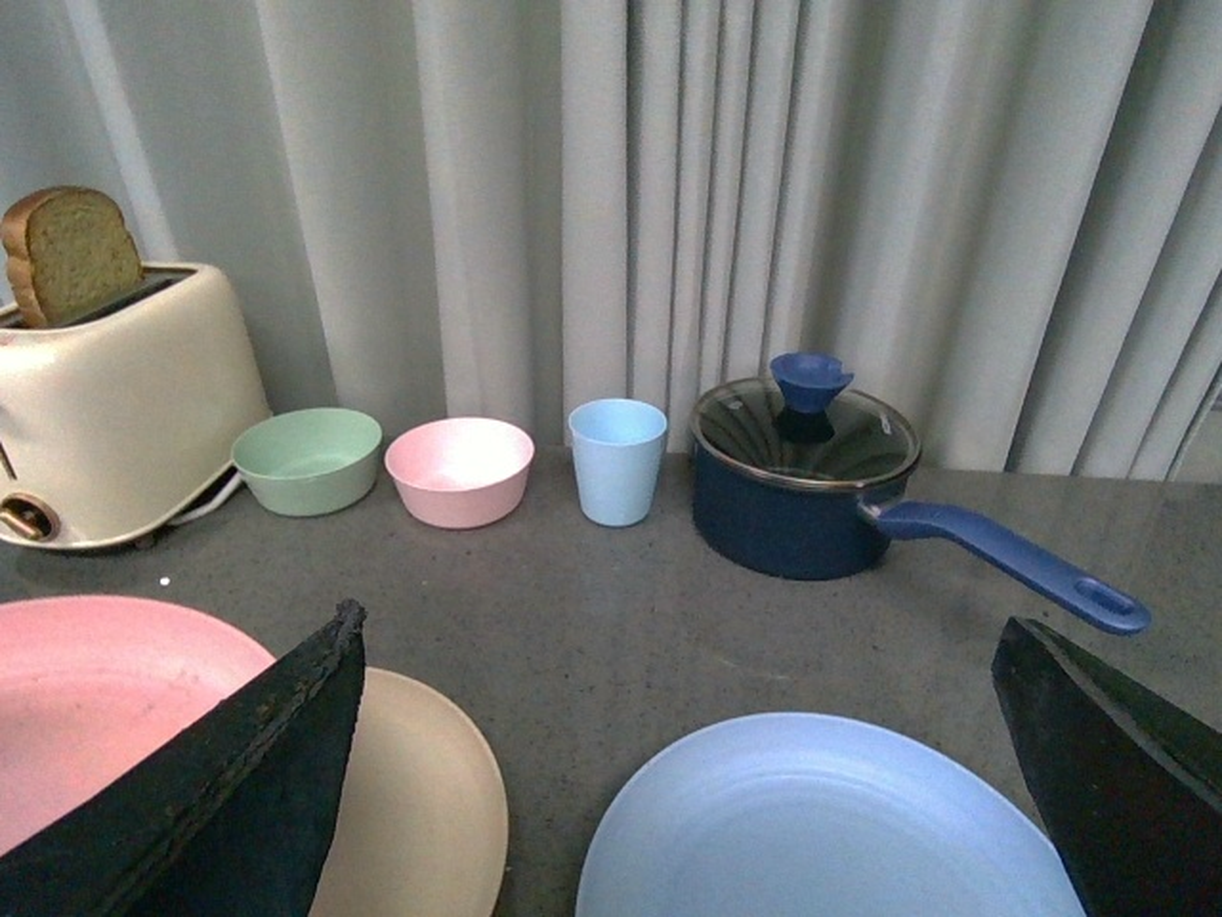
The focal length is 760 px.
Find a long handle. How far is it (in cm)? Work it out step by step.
Pixel: (1054, 577)
Endpoints: (890, 506), (1149, 619)
Apparent size = √((1149 − 890)² + (619 − 506)²) = 283 px
True size ≈ 16.0 cm
Distance from the camera = focal length × true size ÷ apparent size = 760 × 16.0 ÷ 283 = 43.0 cm
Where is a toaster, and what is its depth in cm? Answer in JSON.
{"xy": [128, 402], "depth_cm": 52.4}
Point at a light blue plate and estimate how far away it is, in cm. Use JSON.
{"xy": [770, 812], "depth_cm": 37.6}
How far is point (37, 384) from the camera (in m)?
0.473
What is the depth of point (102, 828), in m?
0.062
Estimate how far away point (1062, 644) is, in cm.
9.1
